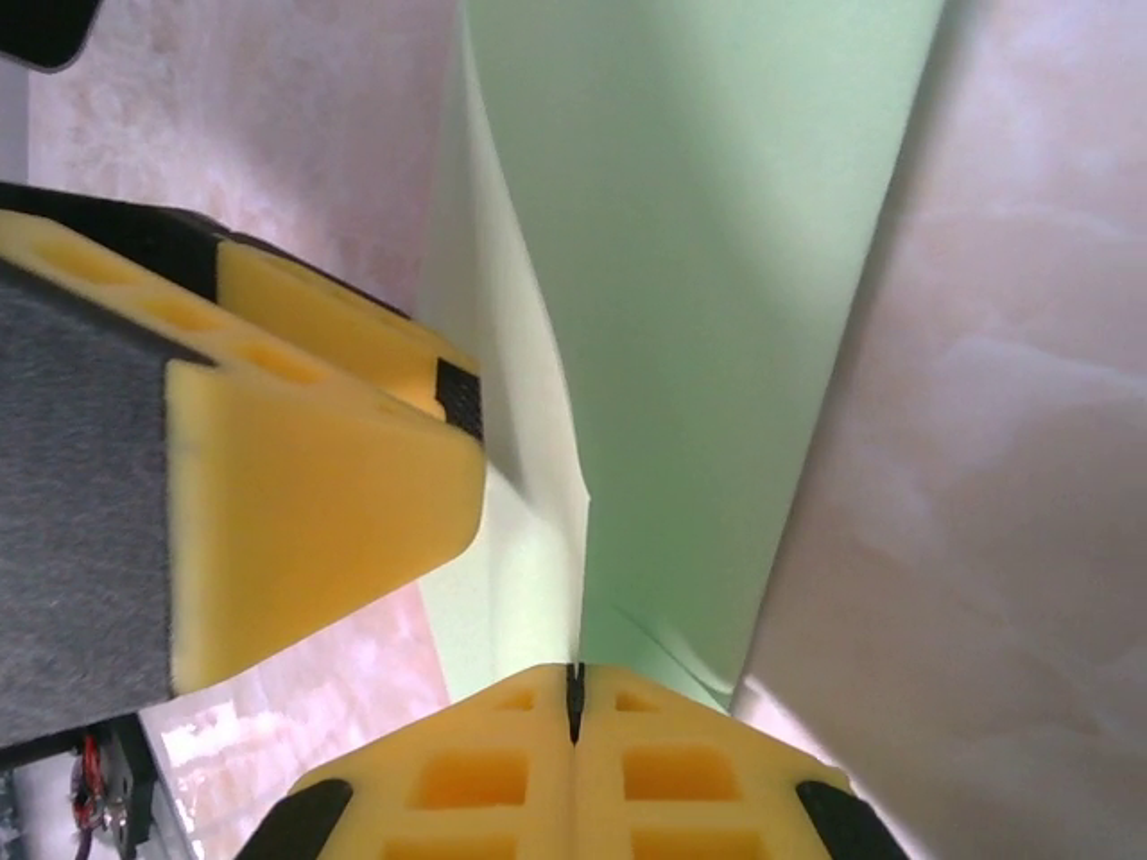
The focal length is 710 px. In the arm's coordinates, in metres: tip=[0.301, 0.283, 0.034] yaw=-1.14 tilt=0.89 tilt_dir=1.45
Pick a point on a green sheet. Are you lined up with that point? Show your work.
Green sheet: at (699, 151)
Going straight down, the gripper lands at: (684, 661)
Offset right in the picture ≈ 0.004 m
Offset up in the picture ≈ 0.076 m
Picture right, in the arm's axes = (cos(yaw), sin(yaw)) = (cos(-1.14), sin(-1.14)) = (0.418, -0.909)
Picture up, in the arm's axes = (-sin(yaw), cos(yaw)) = (0.909, 0.418)
Move = offset right × picture right + offset up × picture up = 0.004 × (0.418, -0.909) + 0.076 × (0.909, 0.418) = (0.071, 0.028) m
Target = tip + move = (0.301, 0.283) + (0.071, 0.028) = (0.372, 0.311) m
Length of the move = √(0.071² + 0.028²) = 0.076 m
Lined up (within 0.02 m)? 0.076 ≥ 0.02, so no
